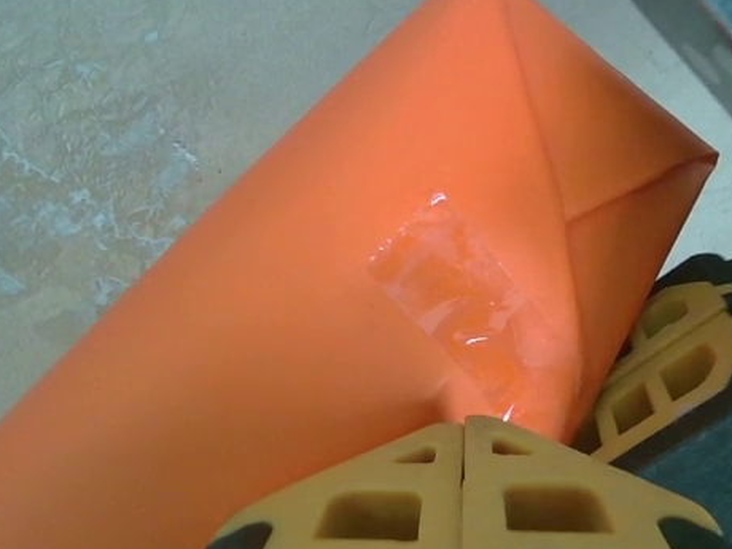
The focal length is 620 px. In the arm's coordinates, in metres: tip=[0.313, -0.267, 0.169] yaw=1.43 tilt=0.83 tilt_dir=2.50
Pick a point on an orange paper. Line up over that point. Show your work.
Orange paper: pixel (443, 252)
Going straight down, the gripper lands at: (265, 405)
Offset right in the picture ≈ -0.004 m
Offset up in the picture ≈ 0.029 m
Picture right, in the arm's axes = (cos(yaw), sin(yaw)) = (cos(1.43), sin(1.43)) = (0.140, 0.990)
Picture up, in the arm's axes = (-sin(yaw), cos(yaw)) = (-0.990, 0.140)
Move = offset right × picture right + offset up × picture up = -0.004 × (0.140, 0.990) + 0.029 × (-0.990, 0.140) = (-0.029, 0.000) m
Goal = tip + move = (0.313, -0.267) + (-0.029, 0.000) = (0.284, -0.267) m
Length of the move = √((-0.029)² + 0.000²) = 0.029 m
Lined up already (within 0.02 m)? 0.029 ≥ 0.02, so no
